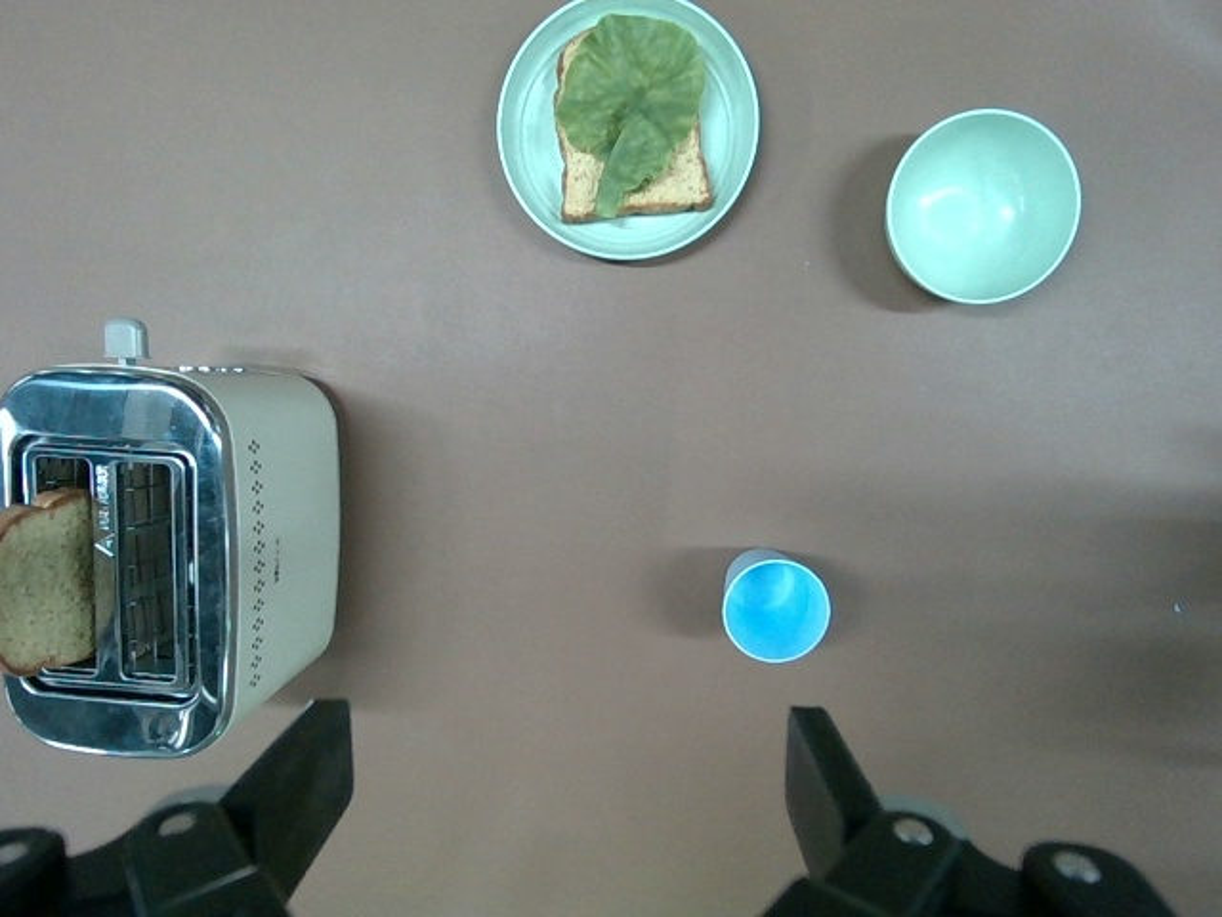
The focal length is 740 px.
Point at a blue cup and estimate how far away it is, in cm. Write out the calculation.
Position in the image: (774, 602)
Edges: (724, 605), (829, 605)
Size in pixels = 829 − 724 = 105 px
Actual size ≈ 8.1 cm
Distance from the camera = focal length × actual size / size in pixels = 740 × 8.1 / 105 = 57.1 cm
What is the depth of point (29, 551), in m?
0.43
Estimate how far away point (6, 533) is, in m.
0.42
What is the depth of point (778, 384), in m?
0.60
